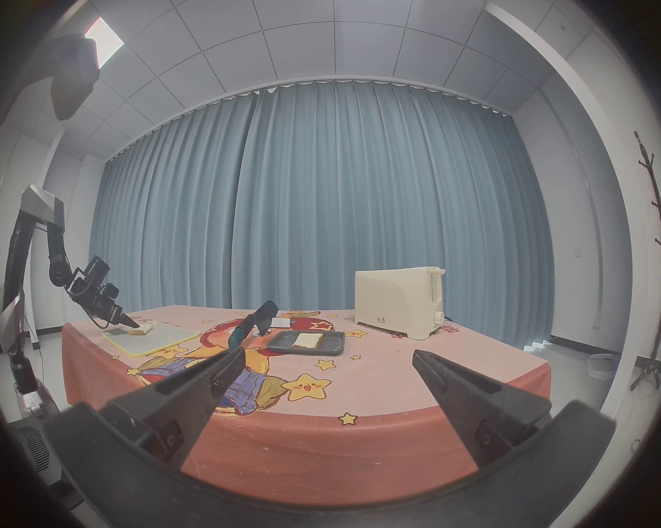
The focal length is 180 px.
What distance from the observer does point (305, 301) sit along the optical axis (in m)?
1.231

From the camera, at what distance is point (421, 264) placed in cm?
122.0

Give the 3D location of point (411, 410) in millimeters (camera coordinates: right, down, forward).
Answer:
(88, 159, 152)

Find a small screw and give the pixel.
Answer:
(484, 434)

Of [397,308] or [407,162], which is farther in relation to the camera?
[407,162]

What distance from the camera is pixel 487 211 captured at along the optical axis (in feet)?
3.965

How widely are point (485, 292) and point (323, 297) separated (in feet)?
4.318

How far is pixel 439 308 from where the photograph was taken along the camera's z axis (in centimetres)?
39.0

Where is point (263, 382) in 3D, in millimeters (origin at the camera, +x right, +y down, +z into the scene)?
(-96, 168, 220)

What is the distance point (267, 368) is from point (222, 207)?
55.35 inches

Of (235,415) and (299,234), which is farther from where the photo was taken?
(299,234)

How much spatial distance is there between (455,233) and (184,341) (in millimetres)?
1644

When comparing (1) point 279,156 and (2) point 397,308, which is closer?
(2) point 397,308

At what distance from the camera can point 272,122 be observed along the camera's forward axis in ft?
4.261

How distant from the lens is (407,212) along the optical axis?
1244mm

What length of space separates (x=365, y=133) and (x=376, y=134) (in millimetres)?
98

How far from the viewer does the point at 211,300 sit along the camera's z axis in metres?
1.250

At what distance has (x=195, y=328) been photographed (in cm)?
43.0
